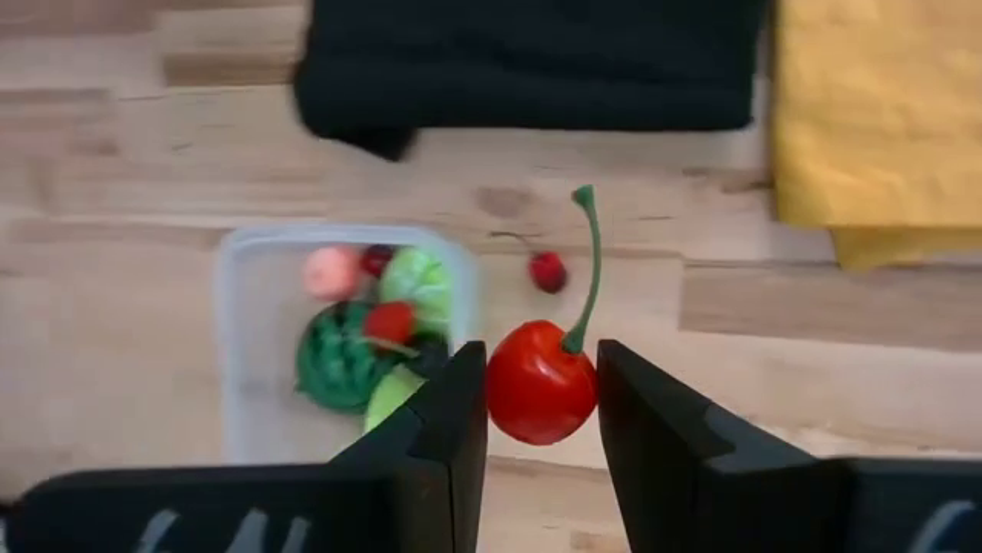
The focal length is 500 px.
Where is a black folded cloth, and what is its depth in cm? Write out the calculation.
Pixel: (530, 63)
Endpoints: (293, 80), (752, 80)
Apparent span = 752 − 293 = 459 px
True span ≈ 23.0 cm
Distance from the camera = focal length × true span / apparent span = 500 × 23.0 / 459 = 25.1 cm
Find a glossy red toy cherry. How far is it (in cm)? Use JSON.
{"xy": [540, 381], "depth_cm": 9.8}
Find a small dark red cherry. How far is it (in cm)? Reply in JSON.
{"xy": [548, 272], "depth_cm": 26.8}
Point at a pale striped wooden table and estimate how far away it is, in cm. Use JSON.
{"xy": [140, 185], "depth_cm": 32.8}
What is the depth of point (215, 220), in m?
0.32
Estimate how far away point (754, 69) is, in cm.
23.6
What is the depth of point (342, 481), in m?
0.04
